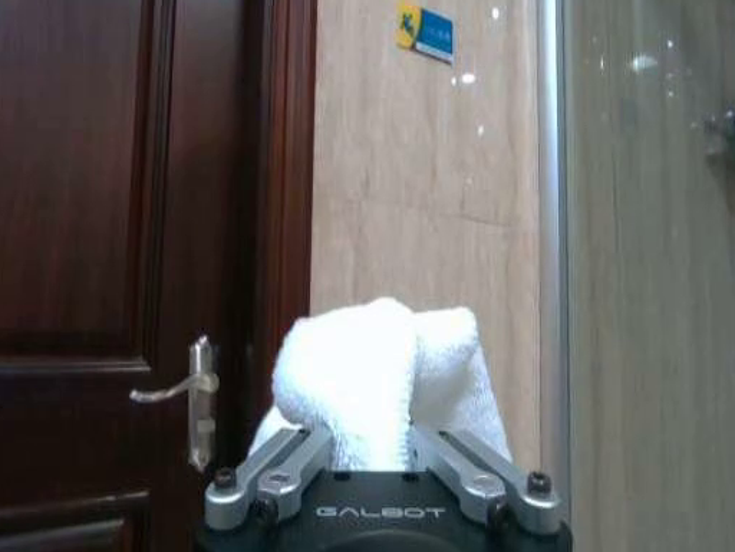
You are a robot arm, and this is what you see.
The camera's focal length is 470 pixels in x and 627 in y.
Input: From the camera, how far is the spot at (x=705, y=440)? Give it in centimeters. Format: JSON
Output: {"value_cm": 119.3}
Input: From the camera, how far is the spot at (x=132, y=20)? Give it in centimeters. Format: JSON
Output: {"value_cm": 64.1}
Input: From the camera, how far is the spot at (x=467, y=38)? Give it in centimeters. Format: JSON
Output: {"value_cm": 84.9}
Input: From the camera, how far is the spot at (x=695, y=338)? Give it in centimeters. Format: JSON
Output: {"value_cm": 119.6}
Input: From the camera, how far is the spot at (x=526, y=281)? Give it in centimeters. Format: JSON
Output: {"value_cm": 89.0}
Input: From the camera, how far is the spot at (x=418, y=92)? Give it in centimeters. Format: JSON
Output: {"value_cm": 78.3}
